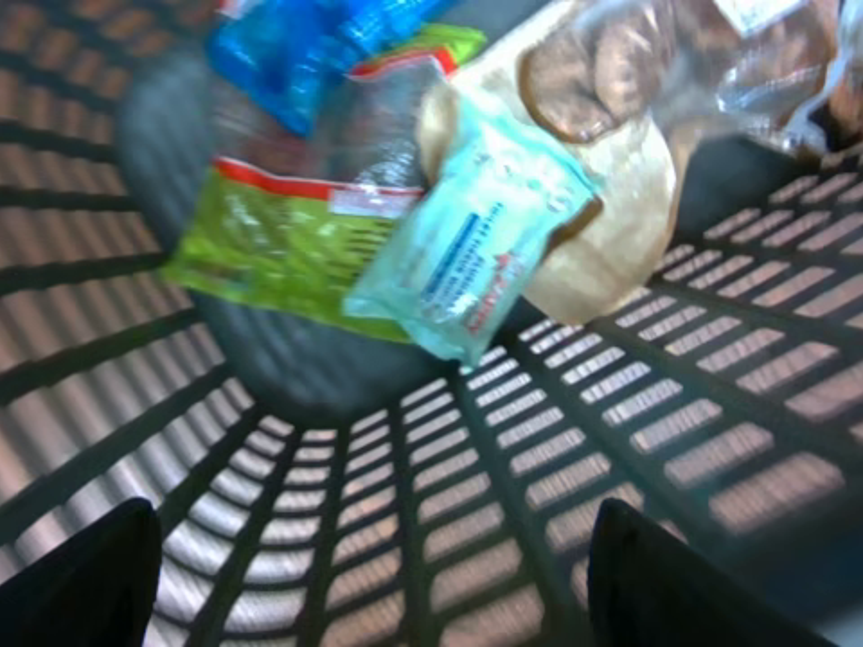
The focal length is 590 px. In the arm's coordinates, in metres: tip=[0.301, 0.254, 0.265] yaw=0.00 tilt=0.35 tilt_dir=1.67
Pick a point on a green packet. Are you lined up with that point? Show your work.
Green packet: pixel (304, 198)
Spot straight below the gripper: (379, 341)
Offset right in the image ~ -0.038 m
Offset up in the image ~ 0.075 m
Image right, in the arm's axes = (cos(yaw), sin(yaw)) = (cos(0.00), sin(0.00)) = (1.000, 0.000)
Image up, in the arm's axes = (-sin(yaw), cos(yaw)) = (0.000, 1.000)
Move = offset right * image right + offset up * image up = -0.038 * (1.000, 0.000) + 0.075 * (0.000, 1.000) = (-0.038, 0.075) m
New position = tip + move = (0.301, 0.254) + (-0.038, 0.075) = (0.263, 0.329) m
Distance to move = sqrt((-0.038)**2 + 0.075**2) = 0.084 m
Lined up (within 0.02 m)? 0.084 >= 0.02, so no
